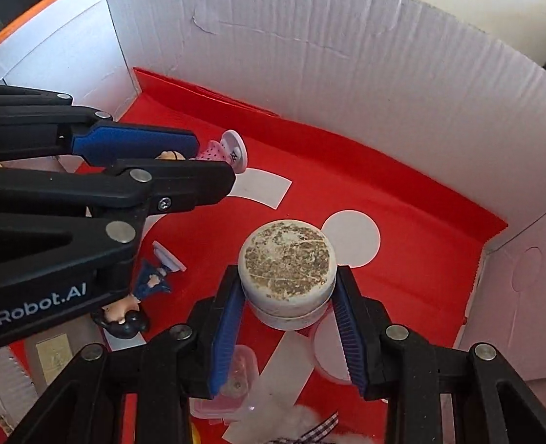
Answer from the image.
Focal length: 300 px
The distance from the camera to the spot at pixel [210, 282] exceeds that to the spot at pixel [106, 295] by 0.062 m.
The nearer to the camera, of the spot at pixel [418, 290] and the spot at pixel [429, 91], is the spot at pixel [429, 91].
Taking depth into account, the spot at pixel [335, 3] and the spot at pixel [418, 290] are 0.126 m apart.
